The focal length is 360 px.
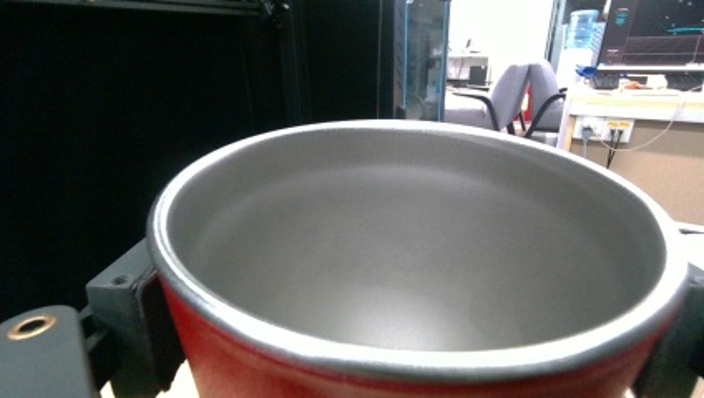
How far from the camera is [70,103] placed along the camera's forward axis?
2.819 feet

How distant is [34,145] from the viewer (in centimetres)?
81.6

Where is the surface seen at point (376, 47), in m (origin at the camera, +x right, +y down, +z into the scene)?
(0.087, -0.532, 1.264)

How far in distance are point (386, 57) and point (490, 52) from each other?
12.041ft

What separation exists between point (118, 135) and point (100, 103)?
90mm

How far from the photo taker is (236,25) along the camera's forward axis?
3.993ft

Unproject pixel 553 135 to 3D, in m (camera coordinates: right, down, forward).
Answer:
(1.892, -0.594, 3.356)

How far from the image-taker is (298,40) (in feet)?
4.48

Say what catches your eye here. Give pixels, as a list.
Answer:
- cup (415, 274)

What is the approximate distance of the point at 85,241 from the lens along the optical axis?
3.110 feet

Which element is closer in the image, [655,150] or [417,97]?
[655,150]

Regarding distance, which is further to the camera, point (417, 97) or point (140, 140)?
point (417, 97)

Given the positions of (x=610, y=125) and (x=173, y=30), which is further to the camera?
(x=610, y=125)

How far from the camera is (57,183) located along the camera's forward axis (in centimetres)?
87.1

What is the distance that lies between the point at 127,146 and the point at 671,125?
66.28 inches

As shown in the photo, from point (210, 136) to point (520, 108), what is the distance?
9.942ft

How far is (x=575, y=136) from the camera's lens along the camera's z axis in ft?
4.34

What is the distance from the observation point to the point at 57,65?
2.698 ft
